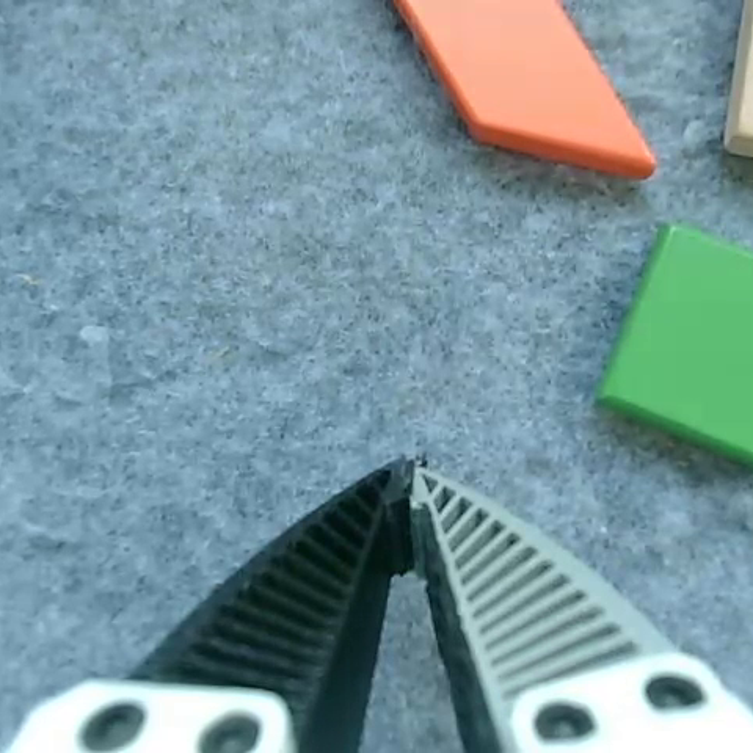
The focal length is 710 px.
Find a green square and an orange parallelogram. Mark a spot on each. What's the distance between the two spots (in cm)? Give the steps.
Green square: pixel (723, 352), depth ≈ 12.4 cm
Orange parallelogram: pixel (529, 87), depth ≈ 13.1 cm
Offset across the image ≈ 5.9 cm
Depth offset = 13.1 - 12.4 = 0.7 cm
Distance = √(offset across the image² + depth offset²) = √(5.9² + 0.7²) = 5.9 cm
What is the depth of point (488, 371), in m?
0.14
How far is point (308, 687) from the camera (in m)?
0.08
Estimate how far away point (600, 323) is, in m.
0.14
